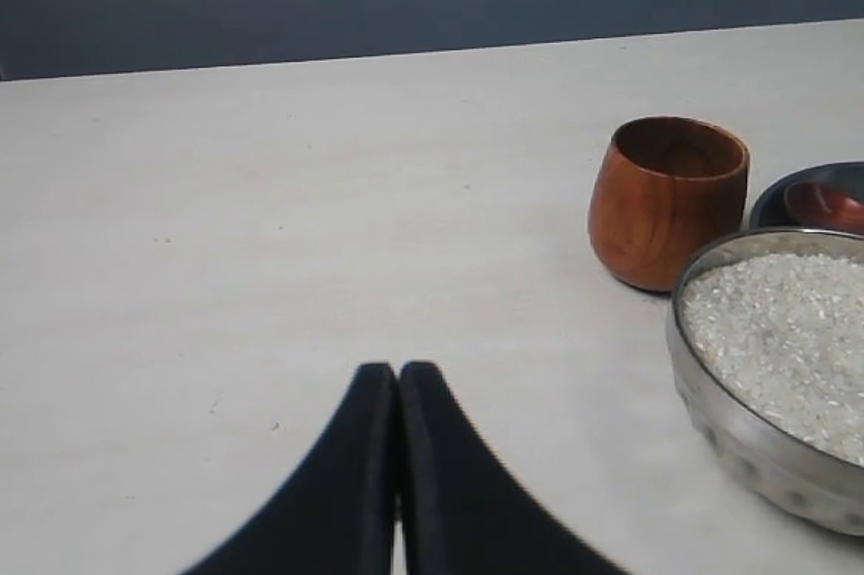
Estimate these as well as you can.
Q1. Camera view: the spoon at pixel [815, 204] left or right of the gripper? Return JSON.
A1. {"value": "right"}

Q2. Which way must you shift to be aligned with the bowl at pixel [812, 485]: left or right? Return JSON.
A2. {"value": "right"}

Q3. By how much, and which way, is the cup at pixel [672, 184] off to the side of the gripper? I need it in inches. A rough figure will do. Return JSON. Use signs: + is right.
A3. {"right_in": 5}

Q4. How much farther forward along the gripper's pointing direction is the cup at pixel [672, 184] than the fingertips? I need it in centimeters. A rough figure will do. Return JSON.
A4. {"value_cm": 23}

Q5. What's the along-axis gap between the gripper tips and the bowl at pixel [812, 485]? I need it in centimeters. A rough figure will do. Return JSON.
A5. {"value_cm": 10}

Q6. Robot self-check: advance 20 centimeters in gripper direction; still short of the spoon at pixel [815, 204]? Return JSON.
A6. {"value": true}

